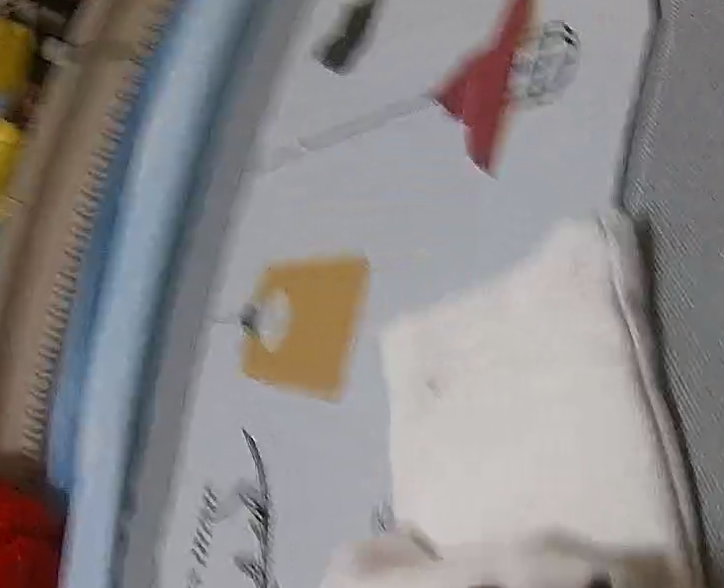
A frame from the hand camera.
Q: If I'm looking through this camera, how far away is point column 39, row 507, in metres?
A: 0.72
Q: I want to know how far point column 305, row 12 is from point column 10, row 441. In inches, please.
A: 37
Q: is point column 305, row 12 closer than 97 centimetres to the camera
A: Yep
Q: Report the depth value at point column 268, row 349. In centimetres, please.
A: 38
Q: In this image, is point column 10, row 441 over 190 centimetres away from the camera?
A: Nope
